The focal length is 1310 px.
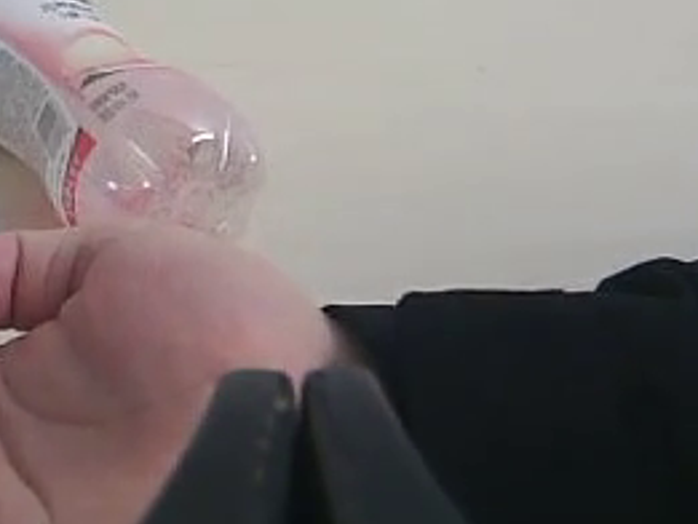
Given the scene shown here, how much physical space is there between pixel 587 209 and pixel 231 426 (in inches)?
15.82

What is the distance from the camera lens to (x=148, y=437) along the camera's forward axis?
0.762 ft

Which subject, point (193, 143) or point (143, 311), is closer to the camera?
point (143, 311)

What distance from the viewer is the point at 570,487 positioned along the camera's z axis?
0.230m

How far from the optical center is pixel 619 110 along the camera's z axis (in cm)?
54.8

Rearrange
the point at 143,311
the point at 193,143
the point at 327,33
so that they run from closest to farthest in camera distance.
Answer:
the point at 143,311, the point at 193,143, the point at 327,33

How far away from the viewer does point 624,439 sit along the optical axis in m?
0.233

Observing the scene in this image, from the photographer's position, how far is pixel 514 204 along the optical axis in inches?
19.50

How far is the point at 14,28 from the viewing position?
463mm

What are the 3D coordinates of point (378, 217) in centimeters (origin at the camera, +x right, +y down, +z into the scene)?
(1.1, -1.6, 48.6)

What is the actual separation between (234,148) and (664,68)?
0.799 feet

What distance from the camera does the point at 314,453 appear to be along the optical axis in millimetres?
102

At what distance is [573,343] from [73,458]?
91 mm

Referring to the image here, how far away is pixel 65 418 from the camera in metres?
0.240

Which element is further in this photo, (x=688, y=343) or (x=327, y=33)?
(x=327, y=33)

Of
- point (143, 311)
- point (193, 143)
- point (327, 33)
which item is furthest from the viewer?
point (327, 33)

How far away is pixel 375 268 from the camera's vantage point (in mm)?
462

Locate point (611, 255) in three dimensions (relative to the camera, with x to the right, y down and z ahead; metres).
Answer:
(0.092, -0.003, 0.472)

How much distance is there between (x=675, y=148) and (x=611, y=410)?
312 millimetres

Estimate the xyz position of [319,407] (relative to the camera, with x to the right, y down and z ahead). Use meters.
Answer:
(-0.002, 0.012, 0.109)

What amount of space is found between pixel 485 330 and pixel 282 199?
25.6cm
